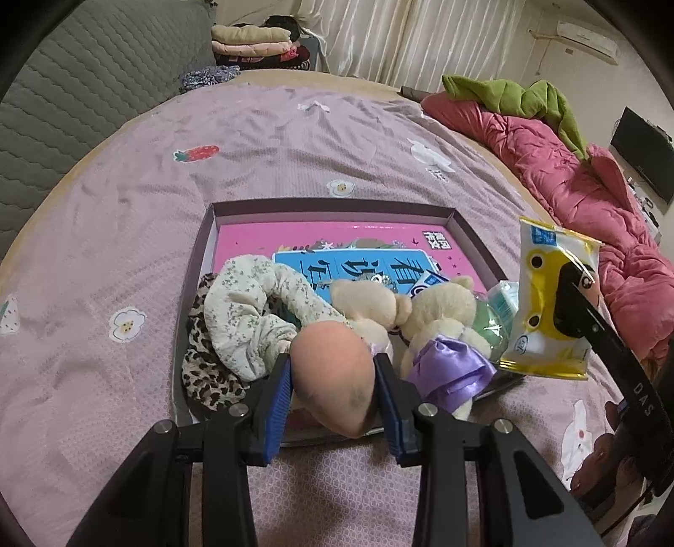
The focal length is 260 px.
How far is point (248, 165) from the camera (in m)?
0.318
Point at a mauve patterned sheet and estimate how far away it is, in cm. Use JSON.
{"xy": [319, 492], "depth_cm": 12.4}
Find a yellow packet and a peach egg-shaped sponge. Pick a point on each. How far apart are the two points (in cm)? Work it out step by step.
Yellow packet: at (539, 350), depth ≈ 13.3 cm
Peach egg-shaped sponge: at (333, 367), depth ≈ 10.0 cm
Gap across the image ≈ 14.2 cm
Depth gap = 13.3 - 10.0 = 3.3 cm
Distance = √(gap across the image² + depth gap²) = √(14.2² + 3.3²) = 14.6 cm
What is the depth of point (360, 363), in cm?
10.5
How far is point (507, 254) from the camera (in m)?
0.312
